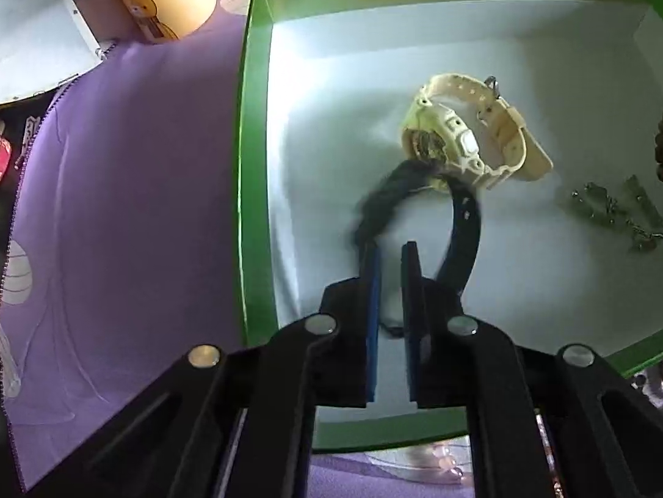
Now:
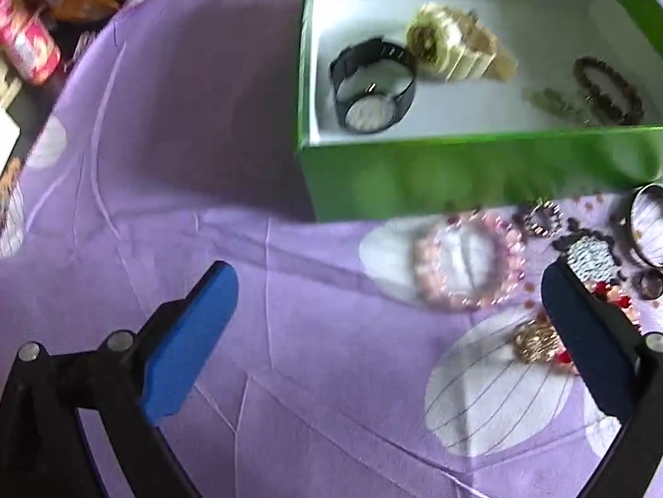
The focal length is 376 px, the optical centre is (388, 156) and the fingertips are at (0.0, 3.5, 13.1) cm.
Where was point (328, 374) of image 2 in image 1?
out of view
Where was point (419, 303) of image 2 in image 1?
[425, 479]
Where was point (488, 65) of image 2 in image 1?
[516, 170]
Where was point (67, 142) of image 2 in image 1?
[32, 274]
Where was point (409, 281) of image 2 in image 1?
[414, 465]
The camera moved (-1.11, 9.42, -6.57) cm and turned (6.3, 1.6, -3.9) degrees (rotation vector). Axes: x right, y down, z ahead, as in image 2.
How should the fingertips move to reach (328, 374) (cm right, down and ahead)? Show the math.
In image 1: out of view, so can't triangulate
Depth by eye ≈ 15.4 cm
Right of the camera ≈ -2.8 cm
Down from the camera ≈ 10.2 cm
From the fingertips = (right, down, depth) - fingertips = (-2.8, 10.2, 15.4) - (0.0, 3.5, 13.1) = (-2.8, 6.7, 2.3) cm
Would the fingertips close on that exact spot? no
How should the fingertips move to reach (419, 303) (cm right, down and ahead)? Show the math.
In image 1: (425, 479)
Lens distortion: too large to triangulate
Depth by eye ≈ 17.5 cm
Right of the camera ≈ 1.6 cm
Down from the camera ≈ 7.2 cm
From the fingertips = (right, down, depth) - fingertips = (1.6, 7.2, 17.5) - (0.0, 3.5, 13.1) = (1.6, 3.7, 4.4) cm
Would the fingertips close on that exact spot? no
